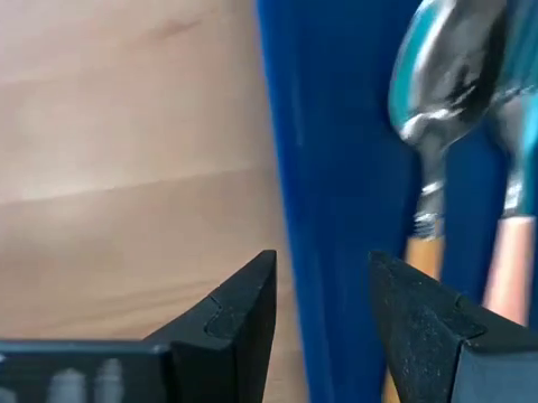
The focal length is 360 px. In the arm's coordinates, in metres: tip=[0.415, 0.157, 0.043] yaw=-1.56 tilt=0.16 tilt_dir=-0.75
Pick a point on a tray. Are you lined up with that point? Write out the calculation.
Tray: pixel (324, 168)
Where the gripper would land: (306, 223)
Gap right in the image ≈ 0.007 m
Gap up in the image ≈ 0.024 m
Image right, in the arm's axes = (cos(yaw), sin(yaw)) = (cos(-1.56), sin(-1.56)) = (0.011, -1.000)
Image up, in the arm's axes = (-sin(yaw), cos(yaw)) = (1.000, 0.011)
Move = gap right · image right + gap up · image up = 0.007 · (0.011, -1.000) + 0.024 · (1.000, 0.011) = (0.024, -0.007) m
Goal = tip + move = (0.415, 0.157) + (0.024, -0.007) = (0.439, 0.150) m
Length of the move = √(0.024² + (-0.007)²) = 0.025 m
Lined up (within 0.02 m)? 0.025 ≥ 0.02, so no
